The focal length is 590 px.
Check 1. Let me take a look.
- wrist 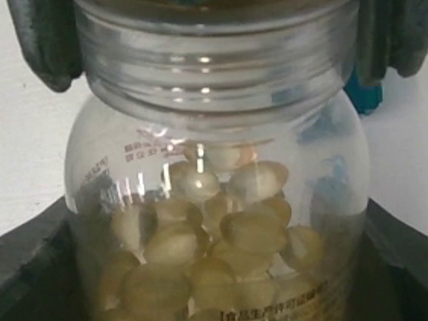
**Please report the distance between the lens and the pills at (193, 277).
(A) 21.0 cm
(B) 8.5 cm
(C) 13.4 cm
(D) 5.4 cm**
(B) 8.5 cm

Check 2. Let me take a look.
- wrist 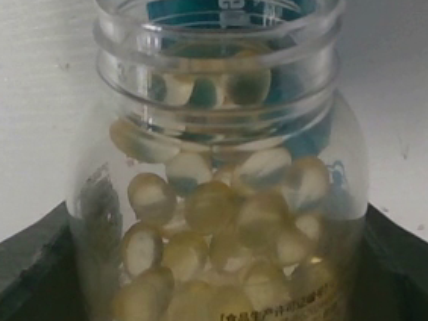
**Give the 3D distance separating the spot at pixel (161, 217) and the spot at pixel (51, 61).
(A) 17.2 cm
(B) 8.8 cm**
(B) 8.8 cm

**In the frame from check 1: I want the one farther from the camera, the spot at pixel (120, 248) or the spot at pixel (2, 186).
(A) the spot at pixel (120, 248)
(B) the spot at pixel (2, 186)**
(B) the spot at pixel (2, 186)

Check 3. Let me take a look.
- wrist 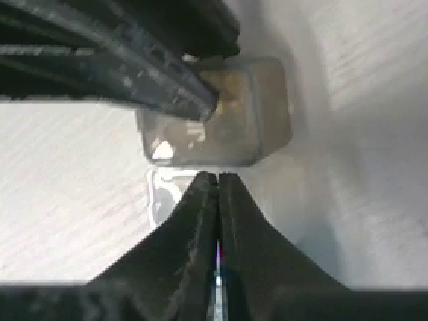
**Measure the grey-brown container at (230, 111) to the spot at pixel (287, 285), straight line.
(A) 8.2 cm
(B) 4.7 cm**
(A) 8.2 cm

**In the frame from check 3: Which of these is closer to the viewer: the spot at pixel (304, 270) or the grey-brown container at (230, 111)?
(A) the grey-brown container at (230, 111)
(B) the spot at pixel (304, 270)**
(B) the spot at pixel (304, 270)

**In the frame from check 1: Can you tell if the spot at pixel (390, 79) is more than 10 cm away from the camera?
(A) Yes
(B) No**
(A) Yes

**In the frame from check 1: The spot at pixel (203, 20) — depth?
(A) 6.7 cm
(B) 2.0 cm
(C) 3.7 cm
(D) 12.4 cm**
(A) 6.7 cm

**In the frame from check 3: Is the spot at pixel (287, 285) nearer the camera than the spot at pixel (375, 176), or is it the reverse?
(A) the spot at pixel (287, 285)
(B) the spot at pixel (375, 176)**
(A) the spot at pixel (287, 285)

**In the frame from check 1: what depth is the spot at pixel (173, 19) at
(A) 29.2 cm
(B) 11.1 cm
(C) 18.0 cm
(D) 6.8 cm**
(D) 6.8 cm

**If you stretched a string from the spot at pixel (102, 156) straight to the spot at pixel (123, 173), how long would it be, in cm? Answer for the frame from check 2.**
0.5 cm

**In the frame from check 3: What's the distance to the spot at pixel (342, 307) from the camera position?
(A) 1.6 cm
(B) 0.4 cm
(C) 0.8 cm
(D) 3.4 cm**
(D) 3.4 cm

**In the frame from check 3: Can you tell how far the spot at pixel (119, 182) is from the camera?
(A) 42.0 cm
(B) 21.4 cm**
(B) 21.4 cm

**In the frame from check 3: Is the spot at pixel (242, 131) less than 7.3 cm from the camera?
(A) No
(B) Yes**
(A) No

